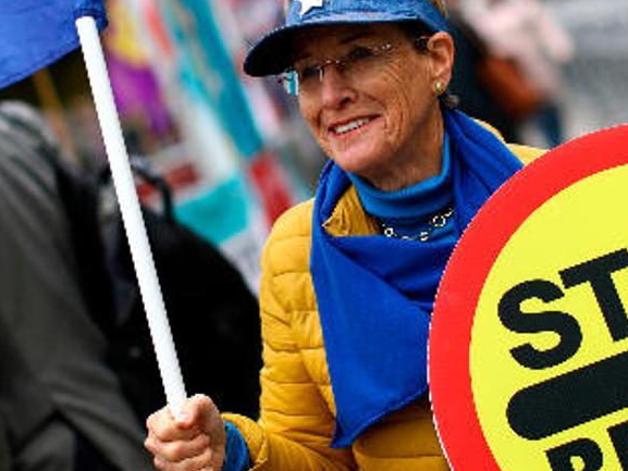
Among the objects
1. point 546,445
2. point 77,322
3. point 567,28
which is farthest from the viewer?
point 567,28

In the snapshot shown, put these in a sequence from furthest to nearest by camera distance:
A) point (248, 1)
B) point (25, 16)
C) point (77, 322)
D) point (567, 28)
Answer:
point (567, 28) → point (248, 1) → point (77, 322) → point (25, 16)

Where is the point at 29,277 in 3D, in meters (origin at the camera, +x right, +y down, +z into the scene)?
(-0.77, 0.11, 3.83)

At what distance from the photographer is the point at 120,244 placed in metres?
3.88

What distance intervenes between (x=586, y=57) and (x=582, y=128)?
827 mm

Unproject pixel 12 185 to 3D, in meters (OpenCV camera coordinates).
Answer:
(-0.82, -0.14, 3.86)

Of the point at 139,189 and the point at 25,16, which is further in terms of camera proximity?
the point at 139,189

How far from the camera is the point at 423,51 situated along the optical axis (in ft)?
8.08

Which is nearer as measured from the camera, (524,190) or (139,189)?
(524,190)

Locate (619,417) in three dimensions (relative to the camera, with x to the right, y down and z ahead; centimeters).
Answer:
(46, 27, 214)

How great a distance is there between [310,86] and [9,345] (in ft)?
5.53

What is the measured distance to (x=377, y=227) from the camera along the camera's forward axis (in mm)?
2524

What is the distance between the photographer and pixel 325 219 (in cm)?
250

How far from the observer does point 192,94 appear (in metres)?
9.55

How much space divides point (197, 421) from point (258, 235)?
19.3 feet

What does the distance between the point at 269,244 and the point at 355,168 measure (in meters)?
0.28

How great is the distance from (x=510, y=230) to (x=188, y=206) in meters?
5.53

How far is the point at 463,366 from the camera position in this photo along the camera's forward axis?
2153mm

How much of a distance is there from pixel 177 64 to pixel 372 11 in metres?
7.68

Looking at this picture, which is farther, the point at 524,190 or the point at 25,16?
the point at 25,16

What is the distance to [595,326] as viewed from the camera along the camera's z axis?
2153 millimetres

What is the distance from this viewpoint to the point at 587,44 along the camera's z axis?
1624 centimetres

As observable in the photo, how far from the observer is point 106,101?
2312mm
